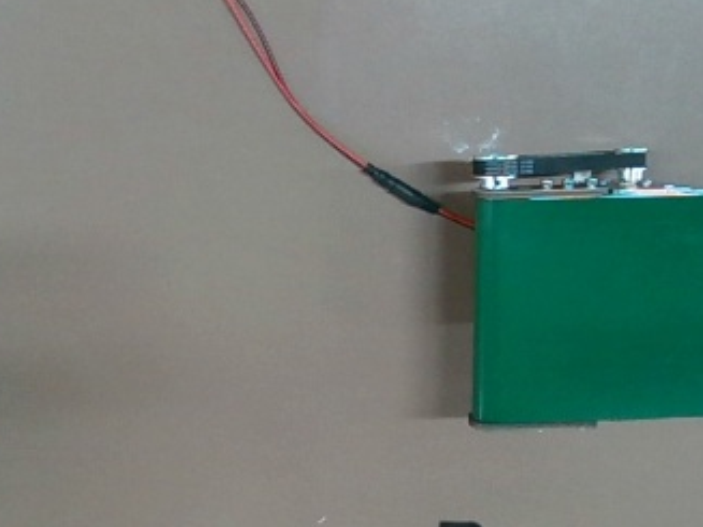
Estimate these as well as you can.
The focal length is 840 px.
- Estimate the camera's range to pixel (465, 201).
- Around 603 millimeters.
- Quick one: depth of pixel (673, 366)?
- Around 569 millimeters.
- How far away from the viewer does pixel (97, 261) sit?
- Around 578 millimeters.
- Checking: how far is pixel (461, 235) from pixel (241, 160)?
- Around 165 millimeters.
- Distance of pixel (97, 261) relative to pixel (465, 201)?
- Around 265 millimeters.
